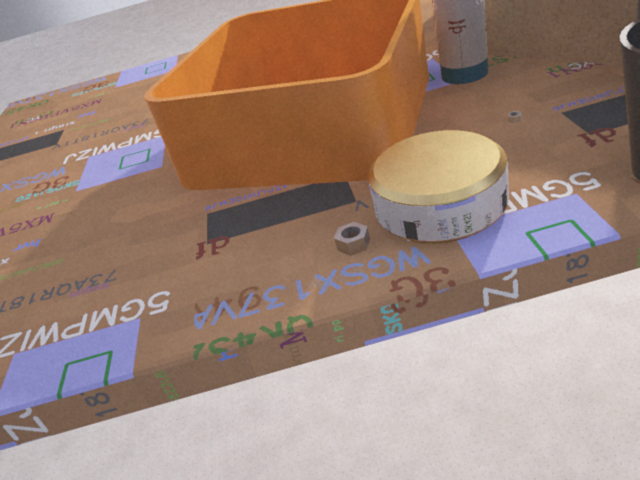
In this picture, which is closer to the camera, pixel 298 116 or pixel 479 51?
pixel 298 116

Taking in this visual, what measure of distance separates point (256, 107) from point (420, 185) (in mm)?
141

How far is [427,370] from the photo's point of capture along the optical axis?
106.3cm

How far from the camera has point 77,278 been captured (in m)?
0.415

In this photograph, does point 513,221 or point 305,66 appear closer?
point 513,221

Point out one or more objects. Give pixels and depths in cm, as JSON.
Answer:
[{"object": "bin", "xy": [294, 114], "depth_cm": 41.3}, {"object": "can", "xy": [440, 186], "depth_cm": 33.9}]

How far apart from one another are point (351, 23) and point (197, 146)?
21.6 centimetres

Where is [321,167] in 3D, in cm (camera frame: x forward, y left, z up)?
(43.5, -0.1, 5.4)

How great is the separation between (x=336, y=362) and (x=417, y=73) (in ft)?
2.416

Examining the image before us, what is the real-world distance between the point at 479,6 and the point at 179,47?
9.835 feet

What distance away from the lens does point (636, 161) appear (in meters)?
0.353

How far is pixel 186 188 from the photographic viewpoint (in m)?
0.488

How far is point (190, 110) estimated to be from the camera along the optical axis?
1.423 ft

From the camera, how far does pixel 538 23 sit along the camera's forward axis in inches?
20.30

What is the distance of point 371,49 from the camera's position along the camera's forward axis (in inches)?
22.66

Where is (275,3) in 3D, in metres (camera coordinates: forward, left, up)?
(3.523, 0.266, 1.416)

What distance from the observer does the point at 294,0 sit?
3.475 metres

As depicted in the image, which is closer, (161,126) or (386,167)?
(386,167)
